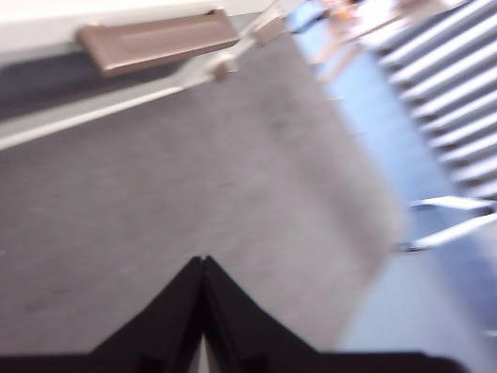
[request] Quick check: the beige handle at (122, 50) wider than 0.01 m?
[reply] Yes
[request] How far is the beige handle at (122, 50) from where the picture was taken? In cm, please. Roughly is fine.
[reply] The beige handle at (122, 50) sits about 25 cm away.
